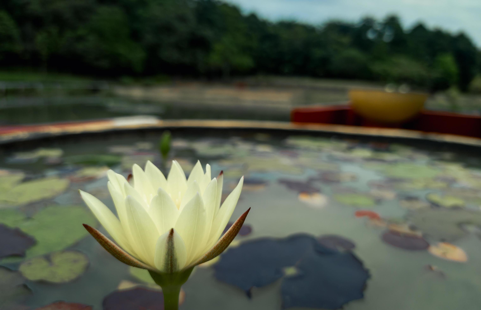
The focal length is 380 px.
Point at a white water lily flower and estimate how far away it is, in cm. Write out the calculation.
Pixel: (166, 218)
Endpoints: (84, 225), (246, 215)
Span in pixels = √((246 - 84)² + (225 - 215)²) = 162 px
Physical span ≈ 8.8 cm
Depth = focal length × physical span / span in pixels = 380 × 8.8 / 162 = 20.6 cm
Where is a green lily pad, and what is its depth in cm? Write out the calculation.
Pixel: (56, 267)
Endpoints: (19, 270), (88, 263)
Span in pixels = √((88 - 19)² + (270 - 263)²) = 69 px
Physical span ≈ 5.8 cm
Depth = focal length × physical span / span in pixels = 380 × 5.8 / 69 = 31.9 cm
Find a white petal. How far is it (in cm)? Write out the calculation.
Pixel: (193, 226)
Endpoints: (189, 262), (196, 193)
Span in pixels = √((196 - 189)² + (262 - 193)²) = 69 px
Physical span ≈ 3.7 cm
Depth = focal length × physical span / span in pixels = 380 × 3.7 / 69 = 20.4 cm
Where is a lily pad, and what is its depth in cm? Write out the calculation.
Pixel: (303, 283)
Endpoints: (221, 260), (365, 281)
Span in pixels = √((365 - 221)² + (281 - 260)²) = 146 px
Physical span ≈ 12.8 cm
Depth = focal length × physical span / span in pixels = 380 × 12.8 / 146 = 33.3 cm
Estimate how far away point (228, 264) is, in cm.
33.5
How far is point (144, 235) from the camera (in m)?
0.200
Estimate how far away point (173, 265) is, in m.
0.199
